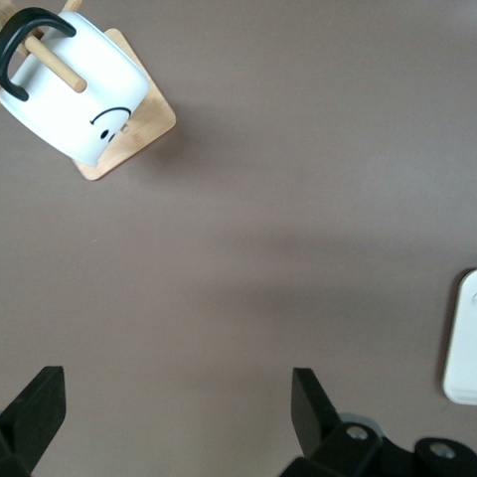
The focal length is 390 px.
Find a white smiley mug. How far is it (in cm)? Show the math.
Position in the image: (79, 123)
Opposite edges: (27, 126), (97, 29)
Apparent size = √((97 - 27)² + (126 - 29)²) = 120 px
Real size ≈ 8.9 cm
Distance from the camera = focal length × real size / apparent size = 390 × 8.9 / 120 = 28.9 cm
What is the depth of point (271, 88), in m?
0.563
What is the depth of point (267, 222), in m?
0.588
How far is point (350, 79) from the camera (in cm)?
56.1
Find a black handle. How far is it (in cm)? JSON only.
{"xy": [26, 19], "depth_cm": 24.7}
